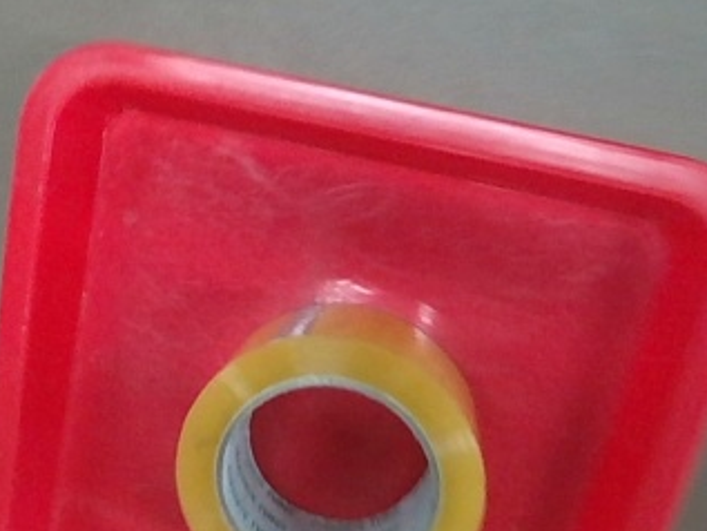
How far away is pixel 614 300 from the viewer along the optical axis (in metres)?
0.334

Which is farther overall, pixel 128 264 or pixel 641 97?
pixel 128 264

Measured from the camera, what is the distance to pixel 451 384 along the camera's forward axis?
1.039 ft

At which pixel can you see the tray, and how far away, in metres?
[201, 246], 0.345 metres

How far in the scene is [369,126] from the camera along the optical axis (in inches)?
12.01

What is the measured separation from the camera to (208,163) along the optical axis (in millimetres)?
339

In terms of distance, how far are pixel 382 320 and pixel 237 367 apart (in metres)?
0.061

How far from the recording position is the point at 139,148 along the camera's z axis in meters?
0.340

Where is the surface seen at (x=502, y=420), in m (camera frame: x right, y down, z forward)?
(0.058, 0.062, 0.347)

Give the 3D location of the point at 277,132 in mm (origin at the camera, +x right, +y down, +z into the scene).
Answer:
(-29, -49, 326)

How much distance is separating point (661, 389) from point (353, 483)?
0.125 meters

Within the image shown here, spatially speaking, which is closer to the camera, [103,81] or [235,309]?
[103,81]

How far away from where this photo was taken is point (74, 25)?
33.5cm

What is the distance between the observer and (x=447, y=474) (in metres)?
0.300

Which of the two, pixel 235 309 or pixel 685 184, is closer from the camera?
pixel 685 184

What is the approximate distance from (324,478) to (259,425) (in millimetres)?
35

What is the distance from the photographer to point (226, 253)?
34.5 centimetres

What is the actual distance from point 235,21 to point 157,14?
1.21 inches
